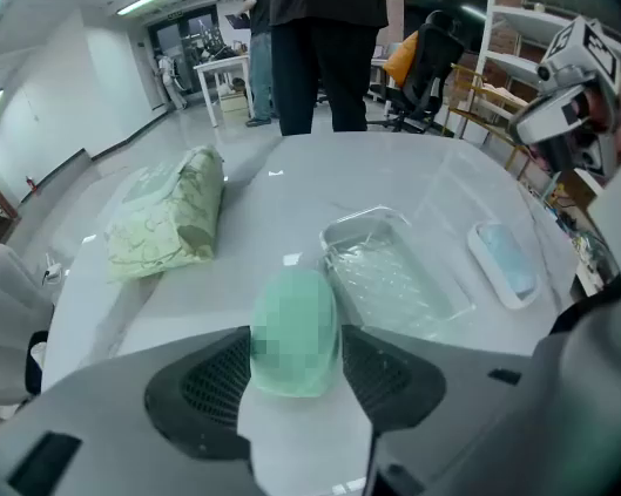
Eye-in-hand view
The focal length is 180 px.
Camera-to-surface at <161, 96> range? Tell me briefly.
Maybe 253.1 centimetres.

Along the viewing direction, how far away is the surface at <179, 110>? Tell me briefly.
Estimated at 283.5 centimetres.

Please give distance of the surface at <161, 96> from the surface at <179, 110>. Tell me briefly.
Around 68.0 centimetres, point to point.

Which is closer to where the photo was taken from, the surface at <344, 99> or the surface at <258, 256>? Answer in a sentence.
The surface at <258, 256> is in front.

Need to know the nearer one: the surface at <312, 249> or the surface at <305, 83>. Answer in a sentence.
Pretty sure it's the surface at <312, 249>.

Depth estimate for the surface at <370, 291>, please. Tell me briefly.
Around 14.2 centimetres.

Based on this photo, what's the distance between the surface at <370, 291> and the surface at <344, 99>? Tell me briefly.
Approximately 68.0 centimetres.

